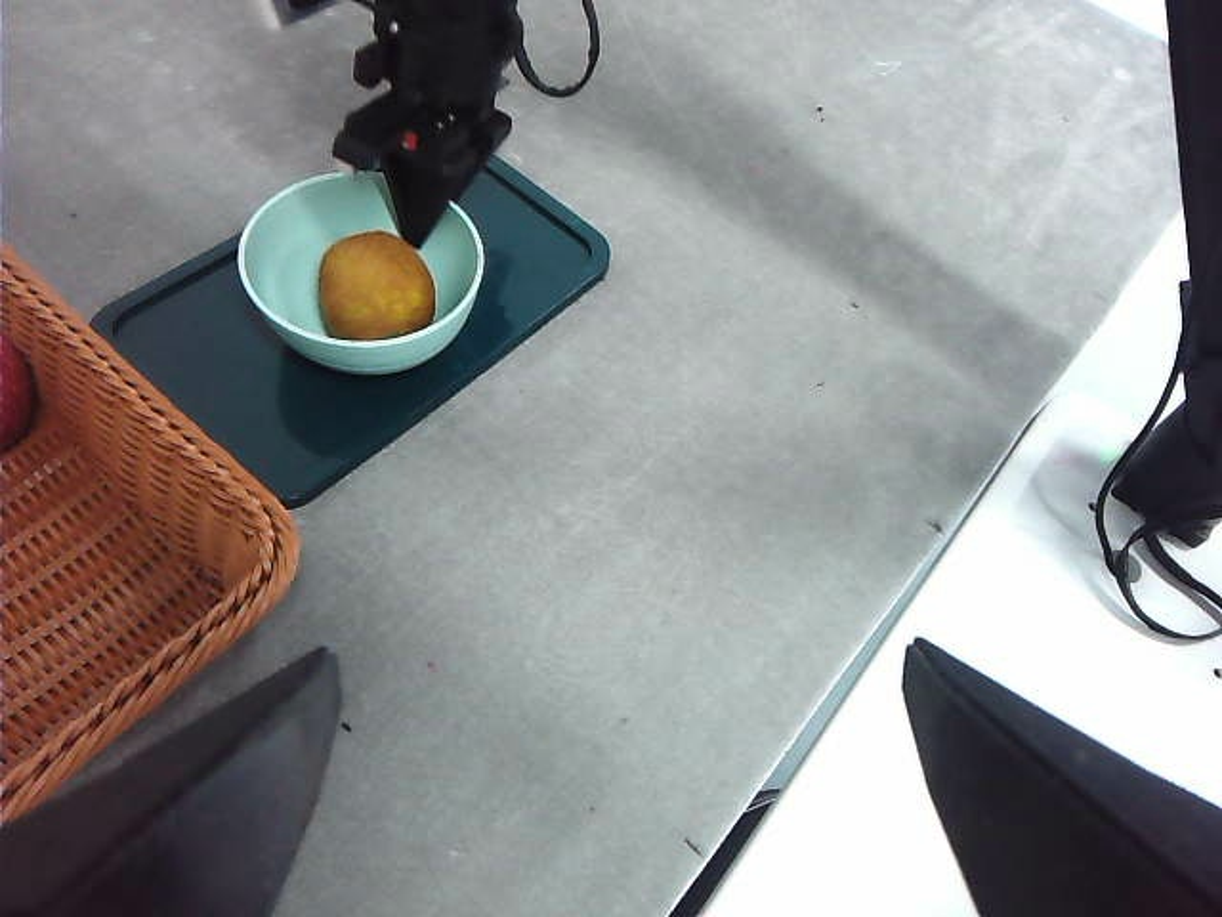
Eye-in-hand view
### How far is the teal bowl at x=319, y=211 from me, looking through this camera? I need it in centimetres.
Looks like 47.3 centimetres.

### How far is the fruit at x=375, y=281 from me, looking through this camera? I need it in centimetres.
Looks like 45.2 centimetres.

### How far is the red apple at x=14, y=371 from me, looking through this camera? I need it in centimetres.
Looks like 38.6 centimetres.

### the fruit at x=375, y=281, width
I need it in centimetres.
roughly 5.9 centimetres

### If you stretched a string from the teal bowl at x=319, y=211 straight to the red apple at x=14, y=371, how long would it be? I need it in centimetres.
About 16.7 centimetres.

